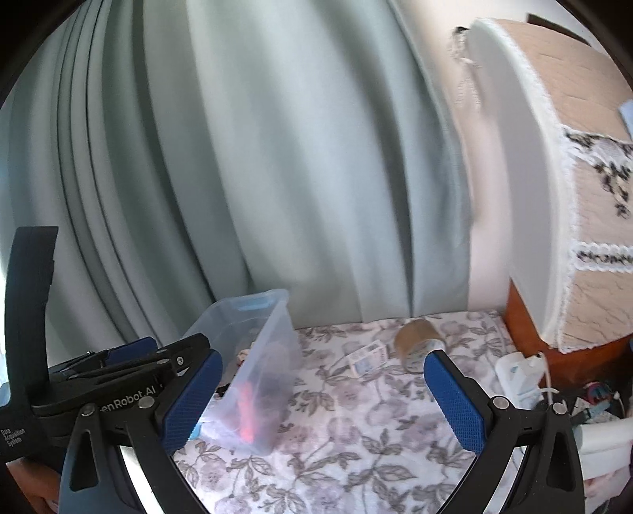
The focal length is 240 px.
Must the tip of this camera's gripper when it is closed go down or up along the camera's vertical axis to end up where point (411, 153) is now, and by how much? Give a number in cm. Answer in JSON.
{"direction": "up", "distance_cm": 23.0}

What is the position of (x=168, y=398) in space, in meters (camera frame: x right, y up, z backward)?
(-0.052, -0.042, -0.065)

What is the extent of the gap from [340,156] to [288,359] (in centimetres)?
37.9

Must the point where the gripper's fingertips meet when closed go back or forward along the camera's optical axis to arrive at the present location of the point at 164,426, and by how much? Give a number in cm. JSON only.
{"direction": "back", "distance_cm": 7.5}

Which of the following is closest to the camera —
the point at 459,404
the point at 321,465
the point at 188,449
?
the point at 459,404

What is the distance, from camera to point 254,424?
304mm

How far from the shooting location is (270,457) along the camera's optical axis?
31.5cm

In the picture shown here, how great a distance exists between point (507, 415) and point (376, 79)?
1.438 ft

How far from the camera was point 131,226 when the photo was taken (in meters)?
0.413

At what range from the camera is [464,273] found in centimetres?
44.4

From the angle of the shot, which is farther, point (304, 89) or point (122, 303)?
point (122, 303)

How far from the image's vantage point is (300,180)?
0.427 metres

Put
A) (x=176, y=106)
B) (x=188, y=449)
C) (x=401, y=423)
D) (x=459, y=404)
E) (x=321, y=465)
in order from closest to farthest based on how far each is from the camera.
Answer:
(x=459, y=404) < (x=321, y=465) < (x=401, y=423) < (x=188, y=449) < (x=176, y=106)

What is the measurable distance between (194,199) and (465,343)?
0.657 metres

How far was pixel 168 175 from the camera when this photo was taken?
0.457 metres

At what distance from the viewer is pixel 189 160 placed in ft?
1.454

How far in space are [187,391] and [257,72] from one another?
0.488m

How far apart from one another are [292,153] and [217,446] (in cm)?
56.6

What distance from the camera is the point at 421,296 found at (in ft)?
1.556

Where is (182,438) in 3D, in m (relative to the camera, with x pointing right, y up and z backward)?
(-0.048, -0.056, -0.061)

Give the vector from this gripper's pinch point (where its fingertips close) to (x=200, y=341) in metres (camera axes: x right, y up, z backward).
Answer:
(-0.084, -0.008, -0.022)

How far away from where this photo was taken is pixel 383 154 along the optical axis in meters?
0.345

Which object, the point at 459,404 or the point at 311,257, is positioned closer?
the point at 459,404

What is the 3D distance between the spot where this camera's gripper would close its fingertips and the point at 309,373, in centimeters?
38.5

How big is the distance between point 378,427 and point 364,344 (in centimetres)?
20.9

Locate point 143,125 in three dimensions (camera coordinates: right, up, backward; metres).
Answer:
(-0.430, 0.372, -0.385)

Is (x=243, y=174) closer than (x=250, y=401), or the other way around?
(x=250, y=401)
